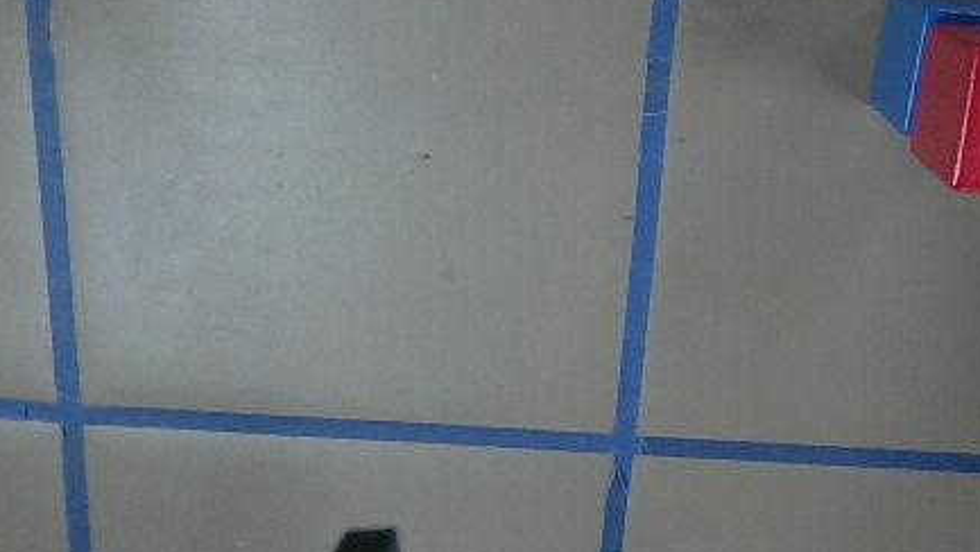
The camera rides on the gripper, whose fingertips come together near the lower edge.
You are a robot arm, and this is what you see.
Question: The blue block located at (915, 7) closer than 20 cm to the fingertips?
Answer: no

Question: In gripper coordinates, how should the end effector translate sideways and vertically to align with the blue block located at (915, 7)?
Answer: right 9.1 cm, up 9.1 cm

